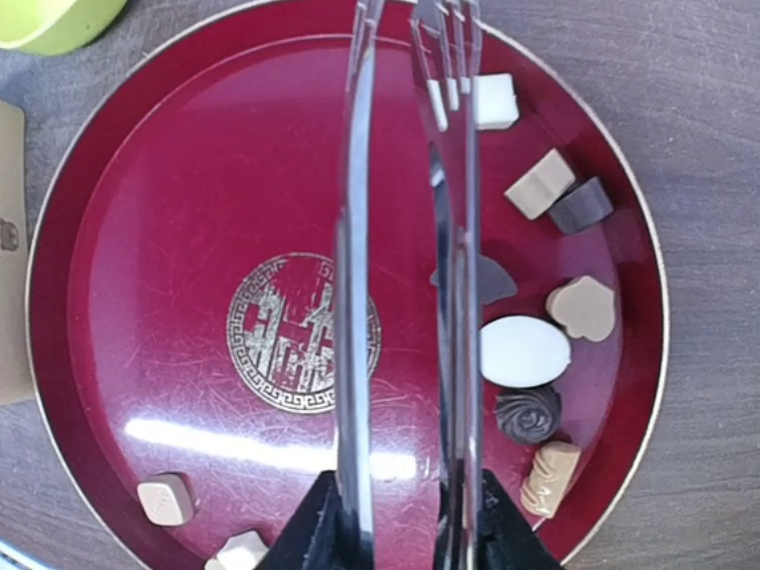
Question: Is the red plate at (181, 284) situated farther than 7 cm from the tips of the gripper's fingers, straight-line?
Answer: Yes

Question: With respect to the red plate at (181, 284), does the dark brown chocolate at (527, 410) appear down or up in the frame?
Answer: down

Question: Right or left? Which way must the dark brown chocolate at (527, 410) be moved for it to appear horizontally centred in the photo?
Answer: left

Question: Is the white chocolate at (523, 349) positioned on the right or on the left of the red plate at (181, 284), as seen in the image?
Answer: right

